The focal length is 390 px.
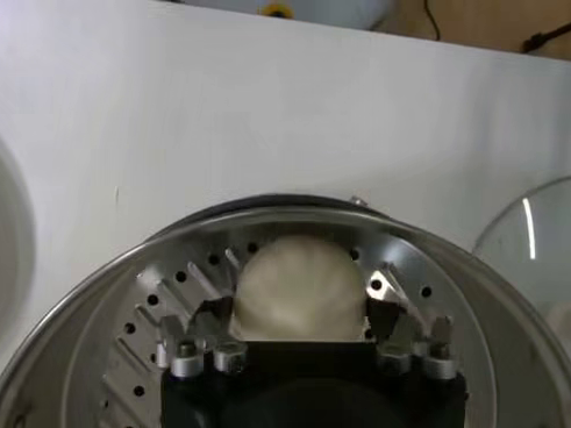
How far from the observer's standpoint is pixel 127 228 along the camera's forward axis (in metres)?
0.376

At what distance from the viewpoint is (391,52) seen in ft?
1.264

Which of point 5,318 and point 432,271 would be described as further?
point 5,318

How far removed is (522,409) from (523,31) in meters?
1.205

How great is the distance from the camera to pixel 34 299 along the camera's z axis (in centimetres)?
37.5

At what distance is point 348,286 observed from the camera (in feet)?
0.752

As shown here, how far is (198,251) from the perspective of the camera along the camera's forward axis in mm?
244

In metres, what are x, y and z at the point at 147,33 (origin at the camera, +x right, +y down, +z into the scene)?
(-0.130, -0.170, 0.362)

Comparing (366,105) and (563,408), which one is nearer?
(563,408)

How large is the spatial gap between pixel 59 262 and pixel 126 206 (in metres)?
0.086

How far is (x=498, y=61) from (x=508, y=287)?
0.309 m

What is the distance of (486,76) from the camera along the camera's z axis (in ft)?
1.294

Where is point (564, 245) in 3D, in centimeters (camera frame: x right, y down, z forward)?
(29.9, 3.4, 41.2)

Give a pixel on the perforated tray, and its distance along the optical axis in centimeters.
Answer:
[140,348], 24.6 centimeters

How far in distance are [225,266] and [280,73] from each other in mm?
214

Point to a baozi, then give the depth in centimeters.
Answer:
(299, 291), 22.5 centimeters

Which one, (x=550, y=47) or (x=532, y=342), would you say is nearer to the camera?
(x=532, y=342)

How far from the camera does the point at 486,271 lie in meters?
0.174

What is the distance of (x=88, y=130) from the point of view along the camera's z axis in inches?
14.36
